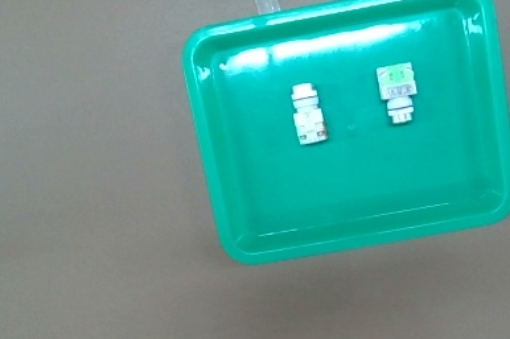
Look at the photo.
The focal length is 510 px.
Prompt: Determine the physical width of the green tray.
[A] 12.9 inches
[B] 26.7 inches
Response: A

Prompt: how far away is the green tray from the camera in this shot
[A] 16.2 inches
[B] 23.0 inches
Response: B

